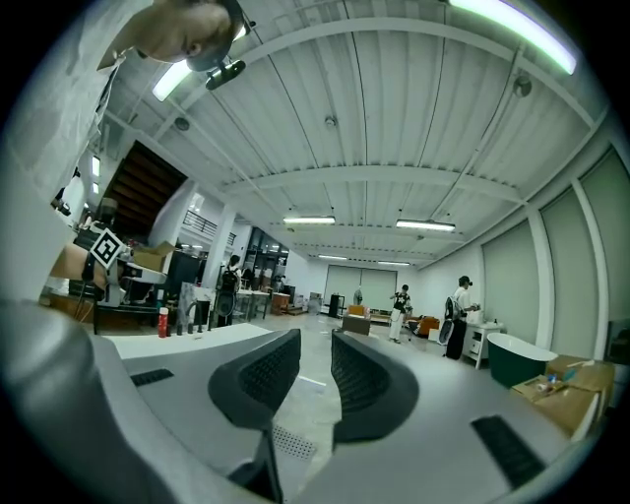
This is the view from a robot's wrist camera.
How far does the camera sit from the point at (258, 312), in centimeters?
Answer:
453.4 centimeters
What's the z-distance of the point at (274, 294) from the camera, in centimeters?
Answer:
528.6 centimeters
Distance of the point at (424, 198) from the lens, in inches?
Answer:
87.4 inches
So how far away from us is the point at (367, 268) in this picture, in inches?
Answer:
212.2 inches
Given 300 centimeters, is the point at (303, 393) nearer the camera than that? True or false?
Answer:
true
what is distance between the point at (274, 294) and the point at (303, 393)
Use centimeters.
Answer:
428.6 centimeters
